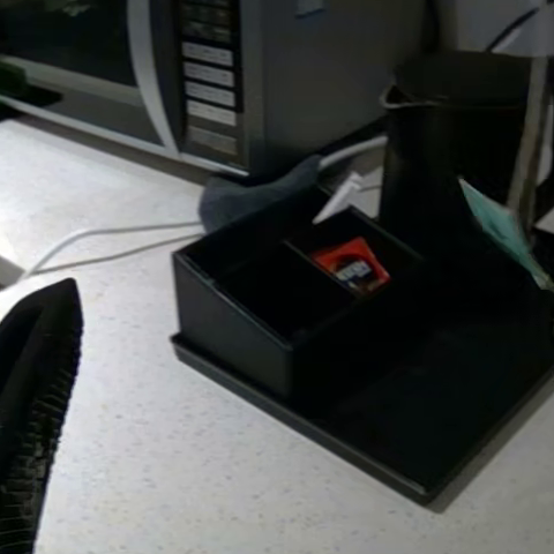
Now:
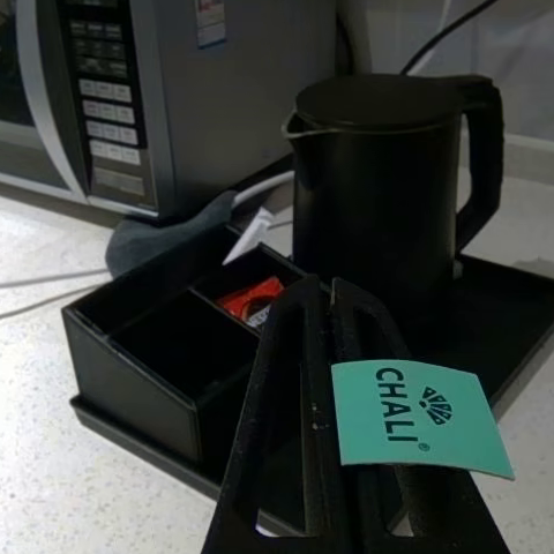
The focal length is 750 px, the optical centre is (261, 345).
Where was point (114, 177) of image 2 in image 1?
[208, 136]
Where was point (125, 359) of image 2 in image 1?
[228, 301]
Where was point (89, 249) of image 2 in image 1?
[180, 203]
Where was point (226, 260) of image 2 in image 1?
[317, 218]
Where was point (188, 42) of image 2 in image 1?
[288, 11]
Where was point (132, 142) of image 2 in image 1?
[229, 104]
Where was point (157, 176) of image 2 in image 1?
[250, 137]
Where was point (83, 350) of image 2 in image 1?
[189, 291]
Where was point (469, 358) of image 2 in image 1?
[538, 323]
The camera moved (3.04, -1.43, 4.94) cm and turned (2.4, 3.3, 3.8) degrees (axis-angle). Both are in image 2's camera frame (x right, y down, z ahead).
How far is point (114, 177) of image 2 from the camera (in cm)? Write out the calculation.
In image 1: (208, 136)
Lens distortion: small
Without the rotation = (208, 136) rotated by (-2.4, -3.3, -3.8) degrees = (153, 174)
Shift in x = 153 - 114 = 39 px
Pixels from centre = 153 - 261 = -108 px
Depth = (focal length · move right - pixels from centre · move ahead) / shift = (750 · 3.04 - (-108) · 4.94) / 39 = (2280 - (-533.52)) / 39 = 2813.52 / 39 = 72.1 cm
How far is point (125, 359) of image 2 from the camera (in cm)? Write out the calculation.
In image 1: (228, 301)
Lens distortion: small
Without the rotation = (228, 301) rotated by (-2.4, -3.3, -3.8) degrees = (183, 336)
Shift in x = 183 - 125 = 58 px
Pixels from centre = 183 - 261 = -78 px
Depth = (focal length · move right - pixels from centre · move ahead) / shift = (750 · 3.04 - (-78) · 4.94) / 58 = (2280 - (-385.32)) / 58 = 2665.32 / 58 = 46.0 cm
